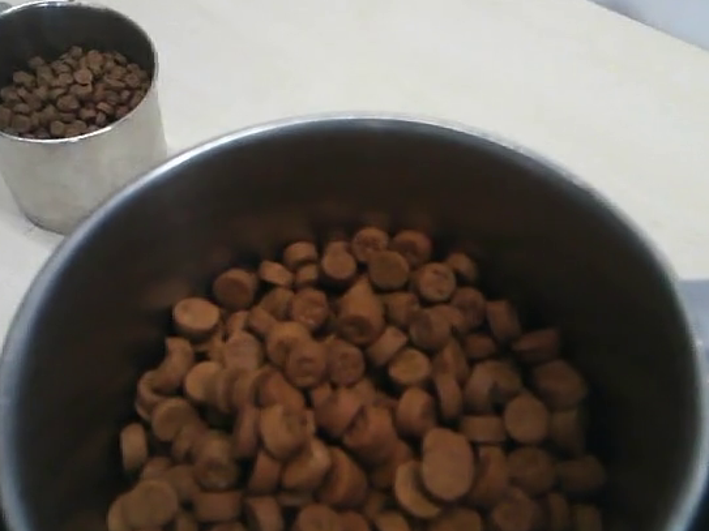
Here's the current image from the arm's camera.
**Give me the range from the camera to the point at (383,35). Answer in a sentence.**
By my estimate, the point at (383,35) is 43.7 cm from the camera.

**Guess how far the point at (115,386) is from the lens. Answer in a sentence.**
The distance from the camera to the point at (115,386) is 10.4 cm.

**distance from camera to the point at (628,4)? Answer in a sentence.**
From the viewpoint of this photo, the point at (628,4) is 48.2 cm away.

